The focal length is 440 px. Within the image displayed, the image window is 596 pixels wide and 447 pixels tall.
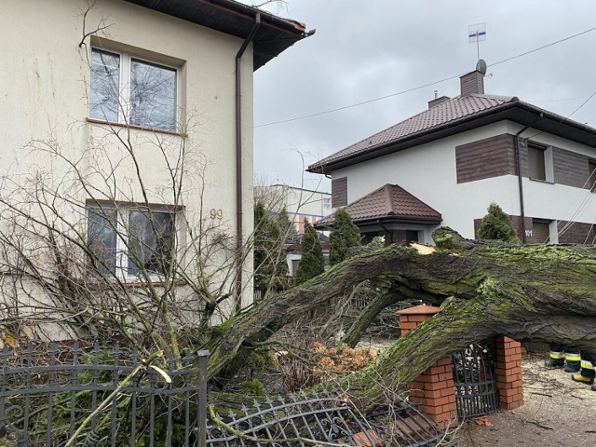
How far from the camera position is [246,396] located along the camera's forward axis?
10.9ft

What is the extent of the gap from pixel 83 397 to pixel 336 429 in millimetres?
1857

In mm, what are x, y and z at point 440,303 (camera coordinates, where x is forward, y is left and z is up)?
(4633, -1513, -842)

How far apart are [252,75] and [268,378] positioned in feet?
17.5

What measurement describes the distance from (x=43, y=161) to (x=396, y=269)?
188 inches

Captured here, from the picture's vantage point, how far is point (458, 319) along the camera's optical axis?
3.87 metres

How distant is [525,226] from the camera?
12.3 meters

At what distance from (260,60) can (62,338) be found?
20.0ft

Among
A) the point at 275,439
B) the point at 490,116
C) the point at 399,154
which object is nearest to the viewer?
the point at 275,439

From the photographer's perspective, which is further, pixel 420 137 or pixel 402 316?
pixel 420 137

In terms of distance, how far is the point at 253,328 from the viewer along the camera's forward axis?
3584mm

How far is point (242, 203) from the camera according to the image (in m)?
7.43

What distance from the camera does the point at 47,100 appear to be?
5926 millimetres

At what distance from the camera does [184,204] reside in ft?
22.4

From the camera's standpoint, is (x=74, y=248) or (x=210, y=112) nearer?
(x=74, y=248)

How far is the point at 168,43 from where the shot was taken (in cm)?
704

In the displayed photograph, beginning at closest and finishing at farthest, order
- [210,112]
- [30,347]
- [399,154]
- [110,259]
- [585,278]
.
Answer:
[30,347], [585,278], [110,259], [210,112], [399,154]

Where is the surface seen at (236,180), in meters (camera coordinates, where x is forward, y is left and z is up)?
(7.38, 1.04, 0.73)

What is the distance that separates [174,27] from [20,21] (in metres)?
2.19

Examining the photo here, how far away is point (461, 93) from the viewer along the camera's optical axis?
17.1 metres

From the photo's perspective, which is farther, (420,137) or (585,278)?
(420,137)

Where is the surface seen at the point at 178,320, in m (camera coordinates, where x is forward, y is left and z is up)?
(5.21, 1.42, -1.16)

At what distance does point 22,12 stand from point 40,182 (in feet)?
8.08
